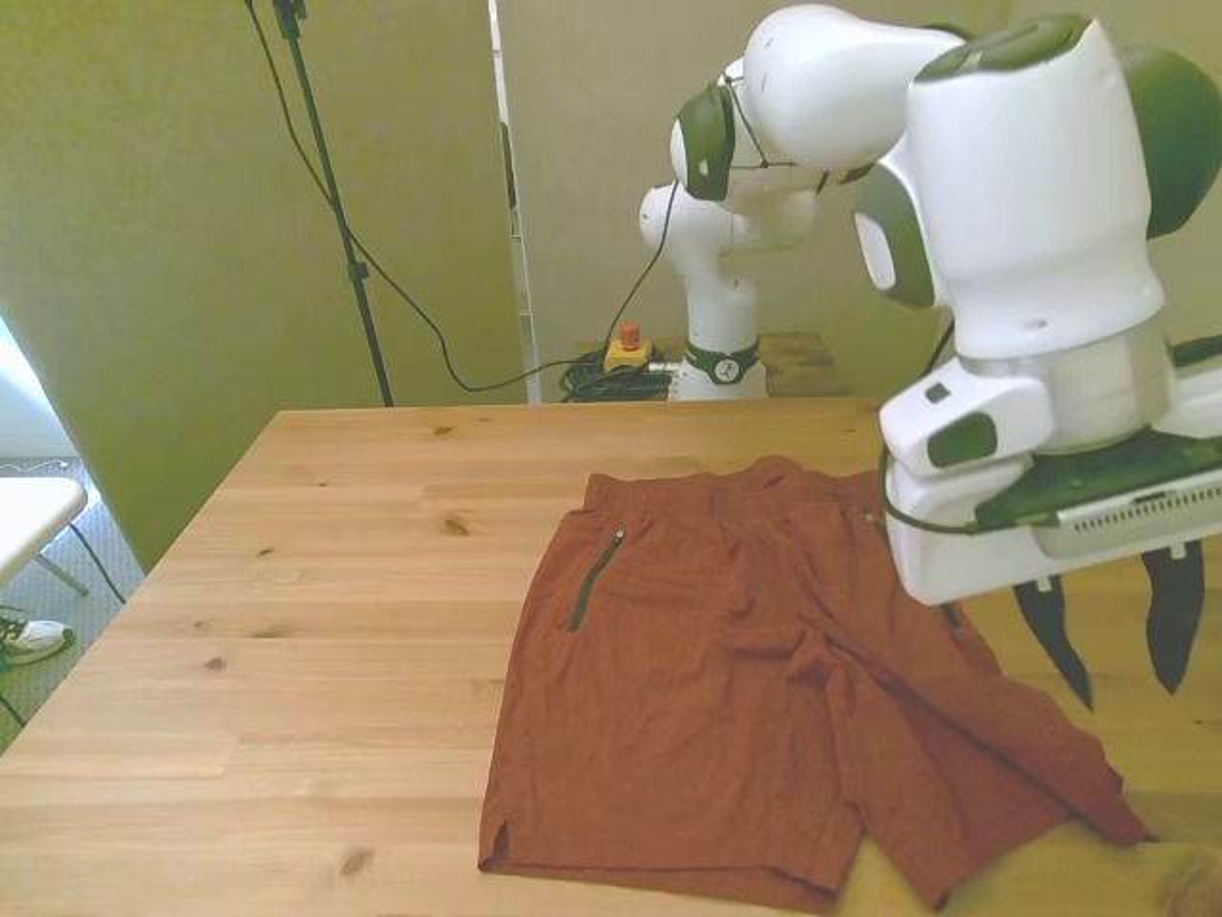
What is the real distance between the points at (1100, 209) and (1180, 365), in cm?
10.4
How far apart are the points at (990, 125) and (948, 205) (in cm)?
3.6
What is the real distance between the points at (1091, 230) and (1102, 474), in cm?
12.3
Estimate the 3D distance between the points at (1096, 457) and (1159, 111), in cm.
17.3
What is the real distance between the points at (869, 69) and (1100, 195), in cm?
29.0
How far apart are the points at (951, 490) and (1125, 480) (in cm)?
7.8
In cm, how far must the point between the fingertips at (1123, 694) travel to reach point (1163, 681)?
2.1
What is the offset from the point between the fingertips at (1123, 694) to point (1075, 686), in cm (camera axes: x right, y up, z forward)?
-3.2, 0.7, -0.9
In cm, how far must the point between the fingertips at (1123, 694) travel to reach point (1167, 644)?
4.2
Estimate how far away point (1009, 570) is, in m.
0.384
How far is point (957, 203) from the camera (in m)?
0.324
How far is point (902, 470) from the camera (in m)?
0.378
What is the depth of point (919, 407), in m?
0.369
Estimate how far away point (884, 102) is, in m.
0.541
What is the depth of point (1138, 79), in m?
0.371
